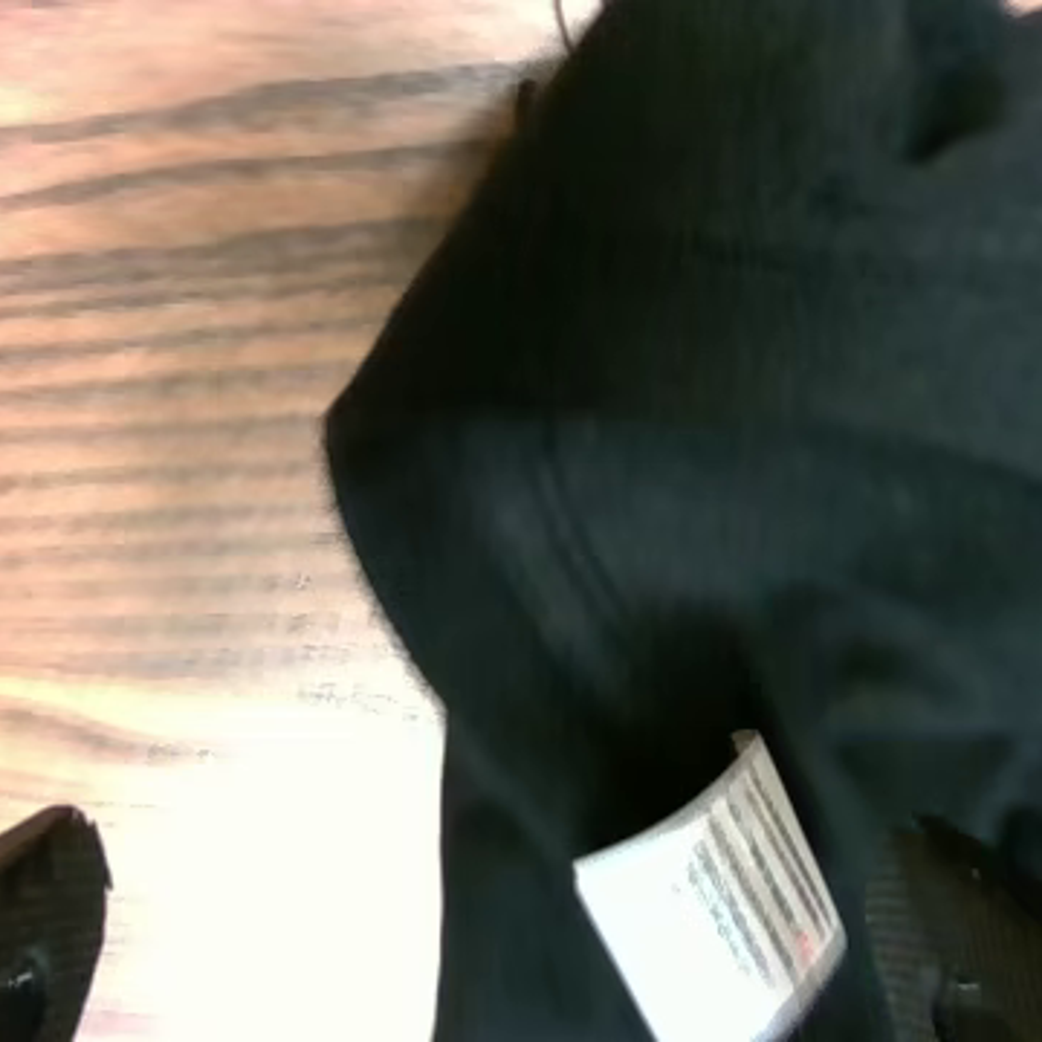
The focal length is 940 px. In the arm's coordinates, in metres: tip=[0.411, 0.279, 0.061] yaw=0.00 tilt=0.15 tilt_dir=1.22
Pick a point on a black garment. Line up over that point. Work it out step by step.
Black garment: pixel (878, 418)
Going straight down, the gripper lands at: (466, 597)
Gap right in the picture ≈ 0.068 m
Gap up in the picture ≈ 0.033 m
Picture right, in the arm's axes = (cos(yaw), sin(yaw)) = (cos(0.00), sin(0.00)) = (1.000, 0.000)
Picture up, in the arm's axes = (-sin(yaw), cos(yaw)) = (0.000, 1.000)
Move = gap right × picture right + gap up × picture up = 0.068 × (1.000, 0.000) + 0.033 × (0.000, 1.000) = (0.068, 0.033) m
Target = tip + move = (0.411, 0.279) + (0.068, 0.033) = (0.479, 0.312) m
Distance to move = √(0.068² + 0.033²) = 0.076 m
Already lined up (within 0.02 m)? 0.076 ≥ 0.02, so no
